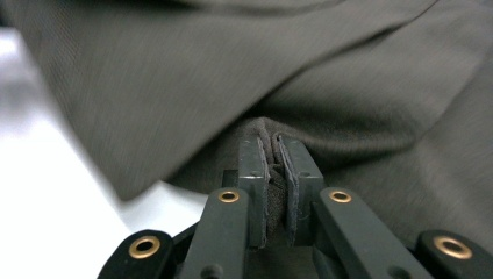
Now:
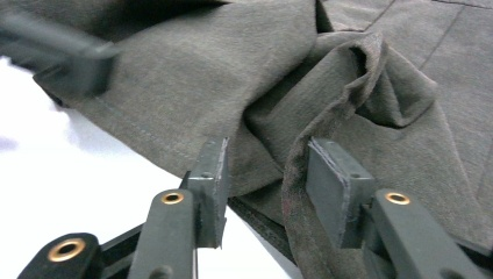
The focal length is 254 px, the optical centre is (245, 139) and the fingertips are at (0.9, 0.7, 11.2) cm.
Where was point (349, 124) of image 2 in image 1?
[394, 133]
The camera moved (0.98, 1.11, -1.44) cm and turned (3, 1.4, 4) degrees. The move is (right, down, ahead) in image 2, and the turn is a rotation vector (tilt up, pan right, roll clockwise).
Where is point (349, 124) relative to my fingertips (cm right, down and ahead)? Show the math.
Match in image 1: (394, 133)
Lens distortion: small
With the camera's turn undone = (394, 133) rotated by (-3, -1.4, -4) degrees = (385, 136)
Shift in x = 385 - 349 = 36 px
Pixels from centre = 385 - 245 = 140 px
Depth = (focal length * move right - pixels from centre * move ahead) / shift = (254 * 0.98 - 140 * (-1.44)) / 36 = (248.92 - (-201.6)) / 36 = 450.52 / 36 = 12.5 cm
Right of the camera = (x - centre x) * depth / focal length = (349 - 245) * 12.5 / 254 = 5.1 cm
Down from the camera = (y - centre y) * depth / focal length = (124 - 139) * 12.5 / 254 = -0.7 cm
Offset = (right, down, depth) - fingertips = (5.1, -0.7, 12.5) - (0.9, 0.7, 11.2) = (4.2, -1.4, 1.3) cm
Between the fingers? no
